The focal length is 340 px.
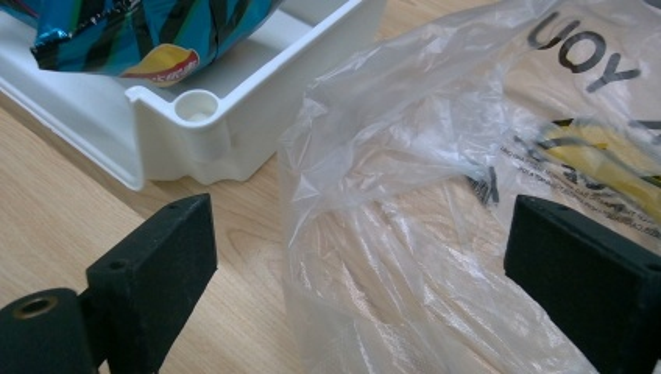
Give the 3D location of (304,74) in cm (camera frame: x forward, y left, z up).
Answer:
(17.6, 1.3, 5.9)

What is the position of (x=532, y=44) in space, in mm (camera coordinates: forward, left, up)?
(243, -146, 103)

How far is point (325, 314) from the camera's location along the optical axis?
168mm

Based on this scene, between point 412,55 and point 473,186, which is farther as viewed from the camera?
point 473,186

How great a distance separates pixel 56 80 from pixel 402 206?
0.797 feet

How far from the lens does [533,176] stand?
22.5cm

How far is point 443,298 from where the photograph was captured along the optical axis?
178 mm

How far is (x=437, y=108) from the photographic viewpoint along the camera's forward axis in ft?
0.714

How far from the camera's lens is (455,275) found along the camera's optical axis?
186 mm

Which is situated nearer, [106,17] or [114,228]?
[106,17]

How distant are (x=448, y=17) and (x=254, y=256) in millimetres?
169

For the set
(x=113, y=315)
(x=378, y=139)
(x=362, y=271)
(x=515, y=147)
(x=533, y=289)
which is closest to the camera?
(x=113, y=315)

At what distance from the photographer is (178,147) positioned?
0.146m

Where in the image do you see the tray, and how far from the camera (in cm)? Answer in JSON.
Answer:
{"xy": [194, 117], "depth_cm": 13.0}

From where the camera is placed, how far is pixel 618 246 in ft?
0.219

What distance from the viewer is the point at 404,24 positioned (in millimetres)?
305

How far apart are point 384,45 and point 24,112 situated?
0.225 meters

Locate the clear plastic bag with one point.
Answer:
(435, 194)

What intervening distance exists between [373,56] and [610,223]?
0.588ft
